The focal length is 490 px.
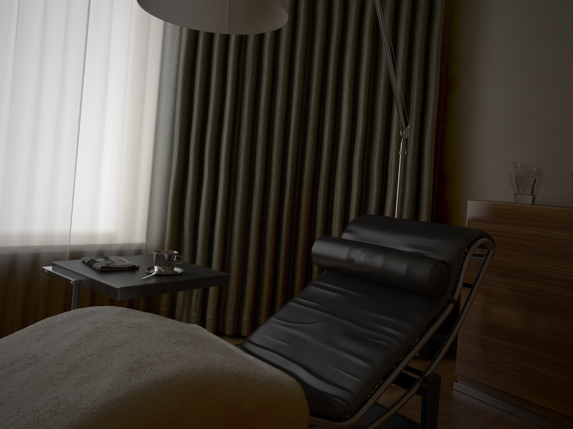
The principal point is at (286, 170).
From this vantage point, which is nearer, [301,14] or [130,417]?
[130,417]

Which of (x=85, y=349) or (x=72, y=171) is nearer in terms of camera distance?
(x=85, y=349)

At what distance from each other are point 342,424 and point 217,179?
179 cm

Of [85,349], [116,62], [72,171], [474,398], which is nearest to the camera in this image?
[85,349]

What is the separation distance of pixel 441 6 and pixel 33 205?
7.95 ft

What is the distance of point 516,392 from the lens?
6.87 feet

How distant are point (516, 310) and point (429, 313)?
29.2 inches

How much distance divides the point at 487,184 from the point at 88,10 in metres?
2.35

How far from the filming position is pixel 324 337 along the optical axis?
1.66 m

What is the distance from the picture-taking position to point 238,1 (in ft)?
5.50

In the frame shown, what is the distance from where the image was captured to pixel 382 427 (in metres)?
1.69

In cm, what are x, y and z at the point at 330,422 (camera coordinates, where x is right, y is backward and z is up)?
(12, -130, -66)

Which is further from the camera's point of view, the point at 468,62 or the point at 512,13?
the point at 468,62

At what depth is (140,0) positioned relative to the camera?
4.80 ft

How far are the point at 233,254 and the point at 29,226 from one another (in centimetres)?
106

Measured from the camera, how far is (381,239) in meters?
1.95

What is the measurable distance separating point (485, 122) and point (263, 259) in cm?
147

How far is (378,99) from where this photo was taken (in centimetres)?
281

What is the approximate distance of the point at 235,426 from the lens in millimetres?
1073

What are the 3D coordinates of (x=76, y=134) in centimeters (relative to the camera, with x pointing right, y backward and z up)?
(-110, -259, 19)

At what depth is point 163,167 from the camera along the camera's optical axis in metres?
2.95

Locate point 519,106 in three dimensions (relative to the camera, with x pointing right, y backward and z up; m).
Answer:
(1.23, -2.61, 0.34)

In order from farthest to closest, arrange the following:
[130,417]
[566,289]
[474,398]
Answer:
[474,398] → [566,289] → [130,417]
